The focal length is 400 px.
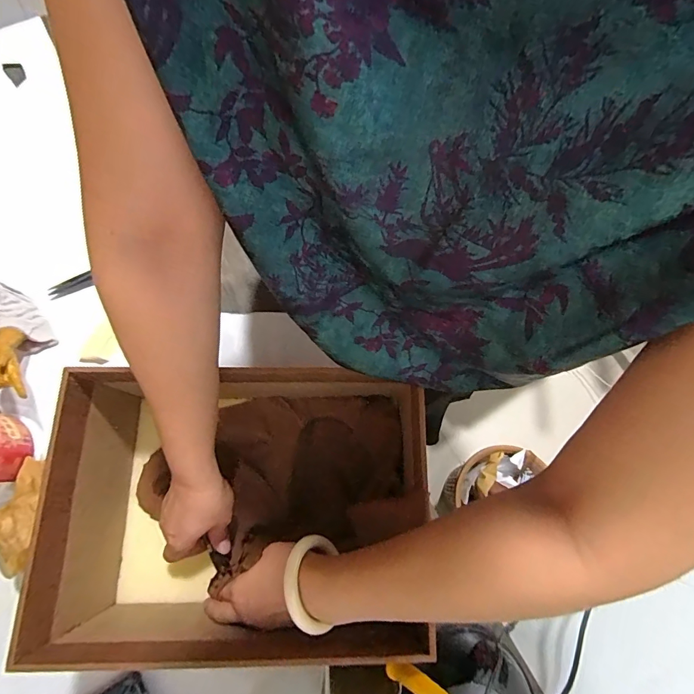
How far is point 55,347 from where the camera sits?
600 mm

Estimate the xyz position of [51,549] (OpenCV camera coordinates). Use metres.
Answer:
(-0.267, 0.184, 0.370)

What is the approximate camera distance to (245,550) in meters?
0.49

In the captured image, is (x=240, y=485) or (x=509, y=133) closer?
(x=509, y=133)

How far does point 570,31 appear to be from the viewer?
12.6 centimetres

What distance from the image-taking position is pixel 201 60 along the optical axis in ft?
0.62

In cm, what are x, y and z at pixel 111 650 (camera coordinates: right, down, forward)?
(-20.4, 26.4, 35.1)

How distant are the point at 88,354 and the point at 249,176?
1.580ft

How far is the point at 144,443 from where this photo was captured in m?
0.52

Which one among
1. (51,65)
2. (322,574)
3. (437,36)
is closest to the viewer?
(437,36)

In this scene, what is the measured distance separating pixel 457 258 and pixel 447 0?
0.10 m

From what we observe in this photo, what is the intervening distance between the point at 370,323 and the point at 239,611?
11.81 inches

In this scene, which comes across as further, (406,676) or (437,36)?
(406,676)

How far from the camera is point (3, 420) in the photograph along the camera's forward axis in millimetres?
513

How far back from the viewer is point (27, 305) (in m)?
0.59

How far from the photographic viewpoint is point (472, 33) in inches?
5.57

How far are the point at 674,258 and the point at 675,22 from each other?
81 millimetres

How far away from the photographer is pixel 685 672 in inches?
18.74

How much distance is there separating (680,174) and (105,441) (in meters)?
0.52

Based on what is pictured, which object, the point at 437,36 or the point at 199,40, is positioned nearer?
the point at 437,36

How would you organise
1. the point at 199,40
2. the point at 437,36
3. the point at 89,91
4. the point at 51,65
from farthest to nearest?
the point at 51,65, the point at 89,91, the point at 199,40, the point at 437,36

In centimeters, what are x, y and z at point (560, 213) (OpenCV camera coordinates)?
(8.3, -5.1, 15.5)
